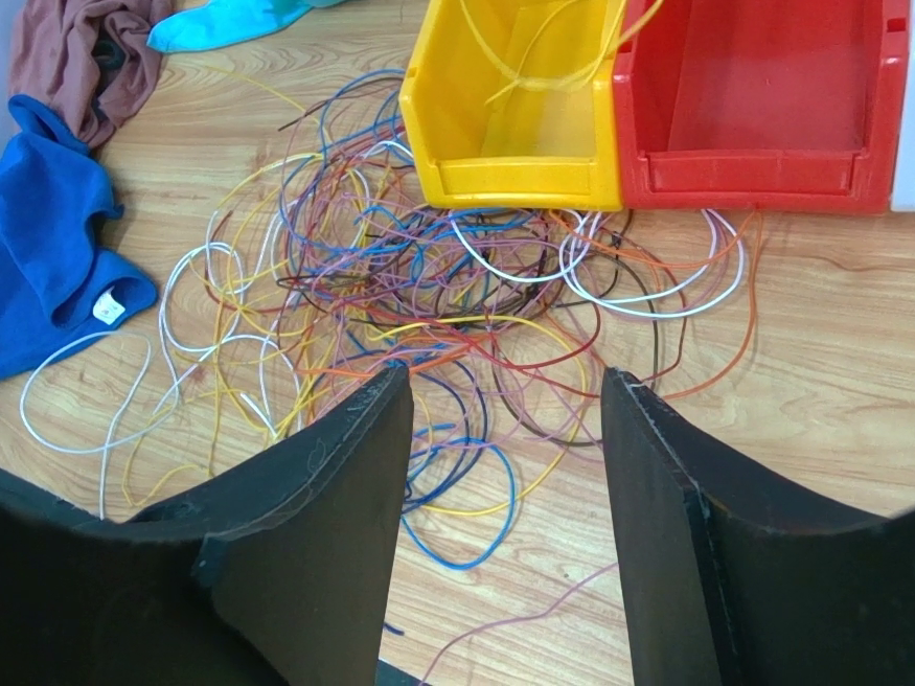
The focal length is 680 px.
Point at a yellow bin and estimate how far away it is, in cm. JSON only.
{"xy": [511, 140], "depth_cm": 42.8}
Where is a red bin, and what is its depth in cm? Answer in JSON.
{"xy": [758, 77], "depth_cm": 37.2}
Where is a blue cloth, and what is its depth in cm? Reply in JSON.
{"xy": [24, 271], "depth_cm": 57.5}
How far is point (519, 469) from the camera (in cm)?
35.7
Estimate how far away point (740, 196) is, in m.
0.32
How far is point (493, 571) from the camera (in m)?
0.34
